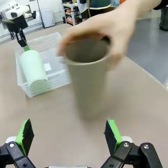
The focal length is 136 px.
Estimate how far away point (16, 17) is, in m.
0.435
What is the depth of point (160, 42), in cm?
217.6
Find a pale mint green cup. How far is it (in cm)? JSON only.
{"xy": [34, 69], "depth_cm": 42.6}
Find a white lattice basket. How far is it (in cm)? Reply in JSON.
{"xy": [51, 41], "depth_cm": 61.6}
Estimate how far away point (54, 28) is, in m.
0.955
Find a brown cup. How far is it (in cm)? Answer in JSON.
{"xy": [88, 82], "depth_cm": 23.0}
